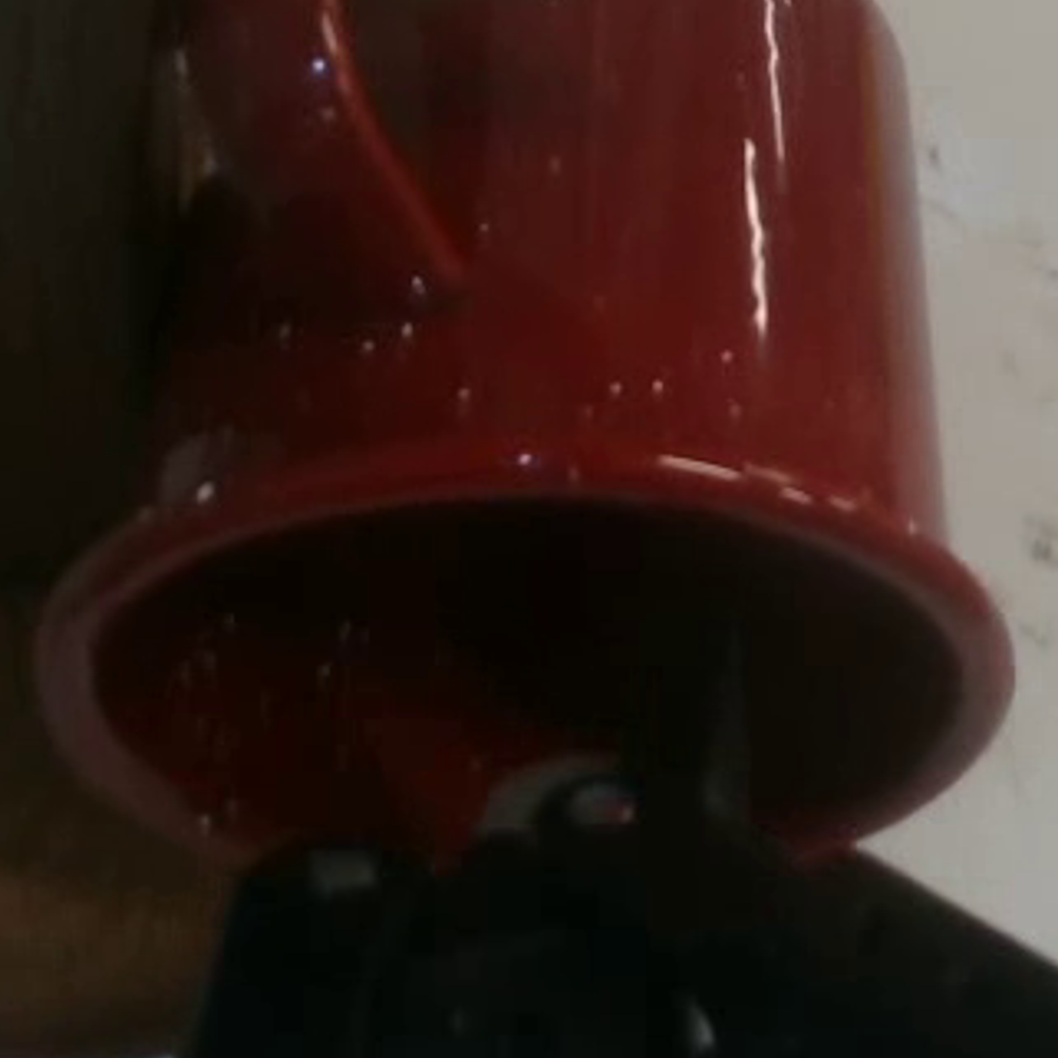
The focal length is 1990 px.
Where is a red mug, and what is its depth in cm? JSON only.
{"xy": [545, 377], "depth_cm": 18.4}
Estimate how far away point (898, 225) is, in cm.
22.2
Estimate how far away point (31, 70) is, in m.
0.193
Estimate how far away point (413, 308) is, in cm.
18.8
